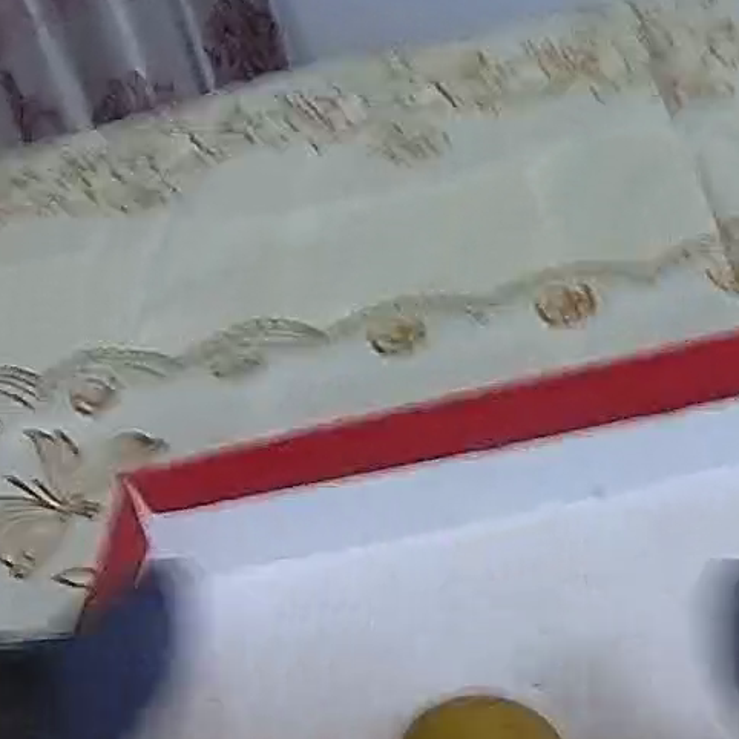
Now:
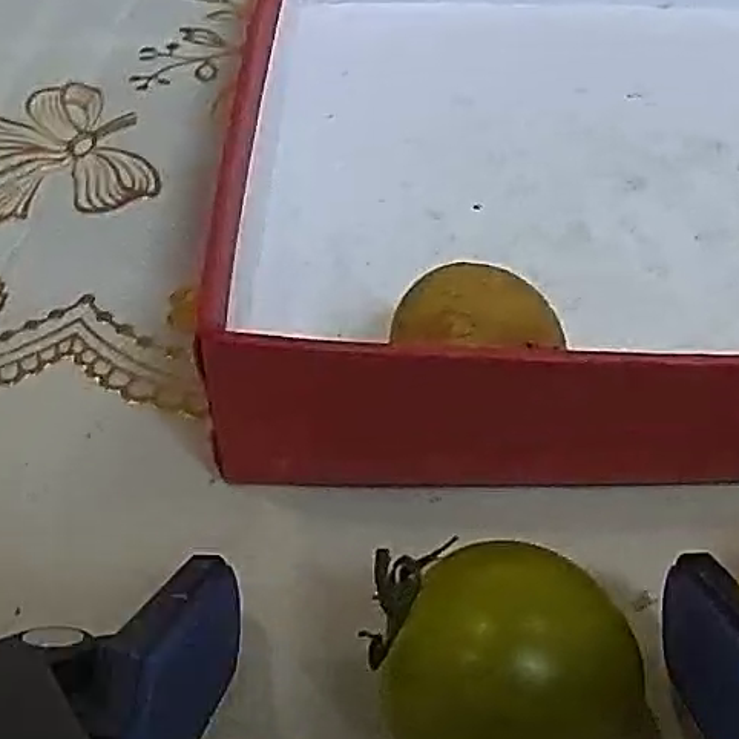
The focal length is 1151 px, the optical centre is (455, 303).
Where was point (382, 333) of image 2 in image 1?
out of view
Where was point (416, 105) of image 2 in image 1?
out of view
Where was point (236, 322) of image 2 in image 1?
out of view
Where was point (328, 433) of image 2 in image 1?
out of view
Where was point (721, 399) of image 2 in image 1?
out of view
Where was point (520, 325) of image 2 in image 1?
out of view
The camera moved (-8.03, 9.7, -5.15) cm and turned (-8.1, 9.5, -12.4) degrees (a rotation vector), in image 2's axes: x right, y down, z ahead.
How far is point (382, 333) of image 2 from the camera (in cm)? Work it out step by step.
In image 1: out of view, so can't triangulate
Depth ≈ 21.9 cm
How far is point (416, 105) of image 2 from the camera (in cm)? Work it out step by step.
In image 1: out of view, so can't triangulate
Depth ≈ 28.3 cm
